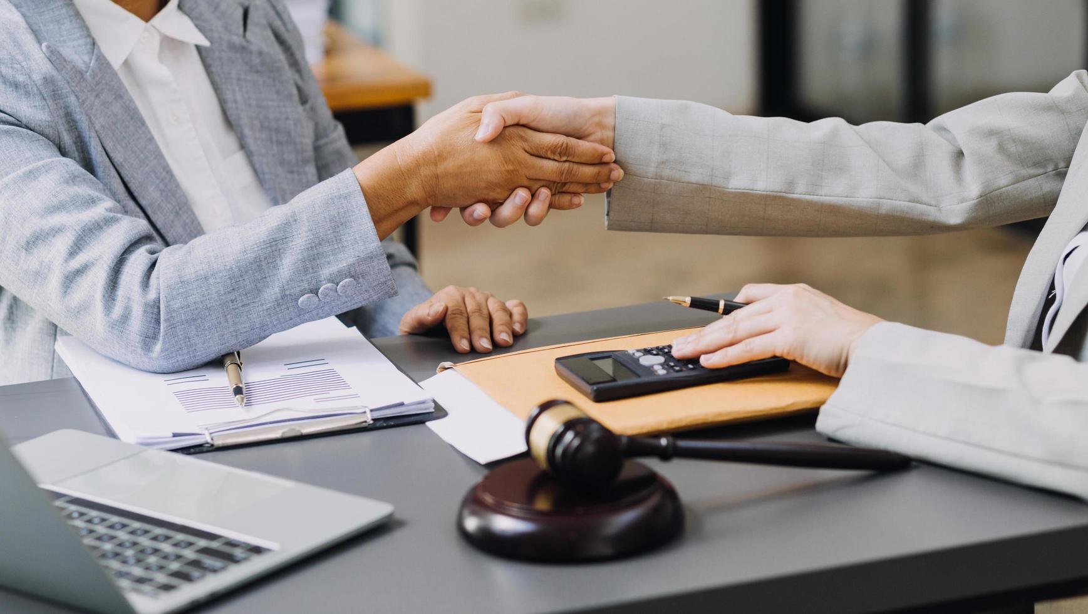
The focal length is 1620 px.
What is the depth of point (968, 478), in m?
0.92
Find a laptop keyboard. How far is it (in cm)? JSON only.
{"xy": [150, 546], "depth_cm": 83.5}
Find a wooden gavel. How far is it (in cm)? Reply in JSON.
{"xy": [607, 448], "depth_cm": 83.7}
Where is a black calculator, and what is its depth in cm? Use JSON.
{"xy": [649, 371], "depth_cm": 103.3}
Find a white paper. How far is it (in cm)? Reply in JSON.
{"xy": [269, 383], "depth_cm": 108.2}
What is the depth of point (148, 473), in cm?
91.8
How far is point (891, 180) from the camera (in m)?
1.25
